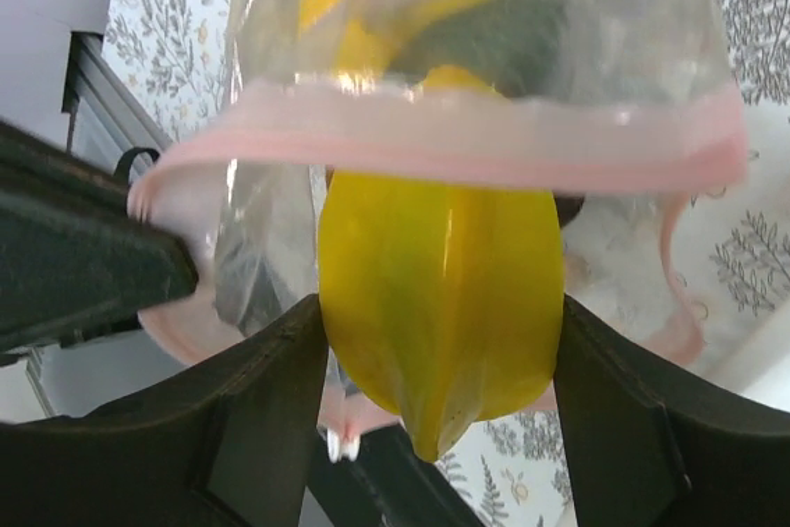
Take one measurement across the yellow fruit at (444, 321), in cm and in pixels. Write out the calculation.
True span ~ 5.6 cm
Edges: (322, 309), (559, 334)
Span in pixels = sqrt((559 - 322)**2 + (334 - 309)**2) = 238 px
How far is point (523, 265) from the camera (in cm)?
11.6
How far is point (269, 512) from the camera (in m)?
0.097
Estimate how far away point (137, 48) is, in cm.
49.5
